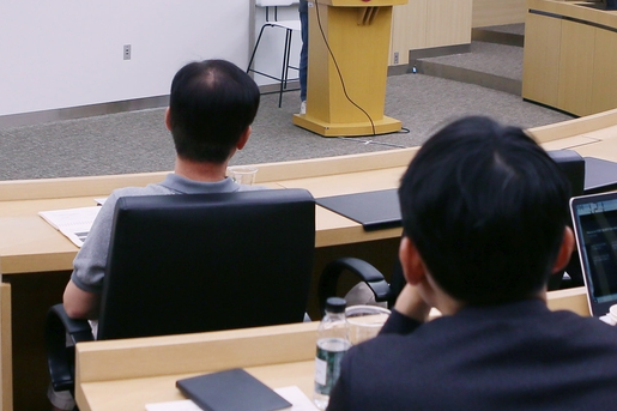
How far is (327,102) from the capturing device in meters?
8.38

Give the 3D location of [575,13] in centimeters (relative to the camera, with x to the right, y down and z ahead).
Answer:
(209, -150, 943)

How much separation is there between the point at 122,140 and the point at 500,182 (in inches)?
270

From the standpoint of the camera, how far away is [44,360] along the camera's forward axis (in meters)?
3.75

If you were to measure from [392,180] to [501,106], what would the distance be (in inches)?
233

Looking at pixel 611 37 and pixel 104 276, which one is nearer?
pixel 104 276

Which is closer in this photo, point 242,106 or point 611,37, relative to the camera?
point 242,106

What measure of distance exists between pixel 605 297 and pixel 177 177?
1.00 metres

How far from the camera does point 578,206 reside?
254 cm

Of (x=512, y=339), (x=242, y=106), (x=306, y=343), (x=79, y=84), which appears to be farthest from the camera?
(x=79, y=84)

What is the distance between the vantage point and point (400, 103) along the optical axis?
9.79m

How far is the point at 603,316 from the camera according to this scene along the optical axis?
101 inches

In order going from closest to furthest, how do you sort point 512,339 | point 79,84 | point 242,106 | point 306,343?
point 512,339
point 306,343
point 242,106
point 79,84

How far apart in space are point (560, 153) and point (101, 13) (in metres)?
5.94

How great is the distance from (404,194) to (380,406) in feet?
0.87

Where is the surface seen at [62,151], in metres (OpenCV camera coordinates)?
(-1.53, -0.34, 7.83)

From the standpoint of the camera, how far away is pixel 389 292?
3105mm

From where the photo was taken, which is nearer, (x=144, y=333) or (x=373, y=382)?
(x=373, y=382)

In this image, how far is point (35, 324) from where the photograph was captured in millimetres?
3679

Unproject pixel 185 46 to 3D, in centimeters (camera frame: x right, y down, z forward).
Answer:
(-95, -123, 953)

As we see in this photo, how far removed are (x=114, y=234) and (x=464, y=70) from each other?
8.50 metres

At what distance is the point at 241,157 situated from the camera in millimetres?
7399

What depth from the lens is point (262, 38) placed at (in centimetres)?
1003
